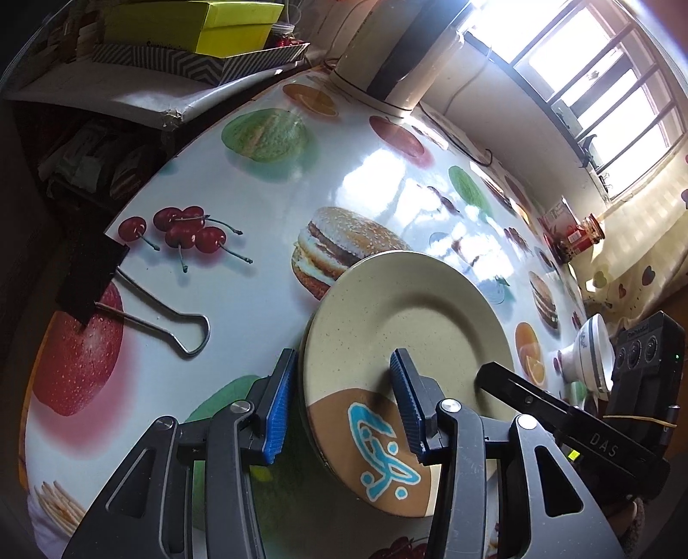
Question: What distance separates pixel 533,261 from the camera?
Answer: 33.4 centimeters.

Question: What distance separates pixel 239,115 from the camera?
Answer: 18.7 centimeters.

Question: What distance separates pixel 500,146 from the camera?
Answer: 51.6 centimeters.

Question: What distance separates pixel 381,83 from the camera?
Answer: 27.4 centimeters.

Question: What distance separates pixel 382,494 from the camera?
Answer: 8.4 centimeters.

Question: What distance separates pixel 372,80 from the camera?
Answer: 27.2 centimeters.

